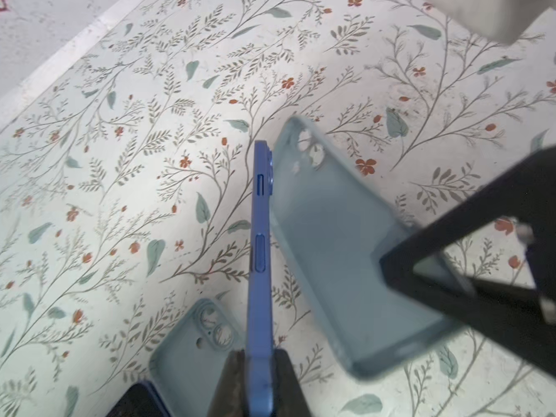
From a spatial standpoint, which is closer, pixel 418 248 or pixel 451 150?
pixel 418 248

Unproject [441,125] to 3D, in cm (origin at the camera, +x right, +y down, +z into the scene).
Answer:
(14.1, -6.8, 25.4)

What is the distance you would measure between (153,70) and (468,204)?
1.297 ft

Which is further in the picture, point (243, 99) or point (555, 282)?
point (243, 99)

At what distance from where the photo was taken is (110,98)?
36.2 cm

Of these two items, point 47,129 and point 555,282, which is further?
point 47,129

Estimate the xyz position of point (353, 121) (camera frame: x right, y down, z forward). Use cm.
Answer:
(7.1, -7.8, 27.3)

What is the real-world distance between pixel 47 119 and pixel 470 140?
20.05 inches

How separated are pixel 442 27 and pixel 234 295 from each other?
0.319 m

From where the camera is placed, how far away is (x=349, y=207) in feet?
0.505

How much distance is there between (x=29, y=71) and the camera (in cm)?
41.6

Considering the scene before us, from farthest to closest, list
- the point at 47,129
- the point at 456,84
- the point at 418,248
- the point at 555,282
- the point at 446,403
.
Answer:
the point at 47,129 > the point at 456,84 > the point at 446,403 > the point at 418,248 > the point at 555,282

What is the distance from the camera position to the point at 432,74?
27.6 cm

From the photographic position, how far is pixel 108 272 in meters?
0.263

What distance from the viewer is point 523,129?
23.9 cm

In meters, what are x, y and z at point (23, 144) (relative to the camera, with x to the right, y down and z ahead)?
(-0.357, -0.084, 0.364)

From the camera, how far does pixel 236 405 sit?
0.221 feet

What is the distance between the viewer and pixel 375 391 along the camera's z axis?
191 millimetres

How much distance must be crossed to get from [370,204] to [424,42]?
9.32 inches

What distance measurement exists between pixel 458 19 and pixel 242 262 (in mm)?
200

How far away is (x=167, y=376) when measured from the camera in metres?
0.216

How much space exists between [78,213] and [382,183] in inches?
12.51

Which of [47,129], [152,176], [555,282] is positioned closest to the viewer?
[555,282]
